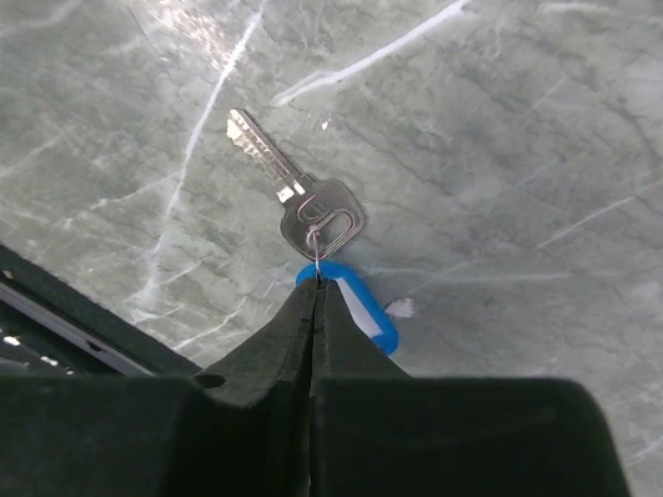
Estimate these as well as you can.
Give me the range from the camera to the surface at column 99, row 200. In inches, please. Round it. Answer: 6
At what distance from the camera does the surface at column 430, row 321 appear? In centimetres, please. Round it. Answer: 17
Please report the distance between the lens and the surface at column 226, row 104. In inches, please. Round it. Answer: 6
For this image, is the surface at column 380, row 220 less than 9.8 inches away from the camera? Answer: yep
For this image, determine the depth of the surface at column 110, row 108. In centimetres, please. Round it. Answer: 15
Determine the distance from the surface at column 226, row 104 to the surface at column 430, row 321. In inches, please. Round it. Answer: 4
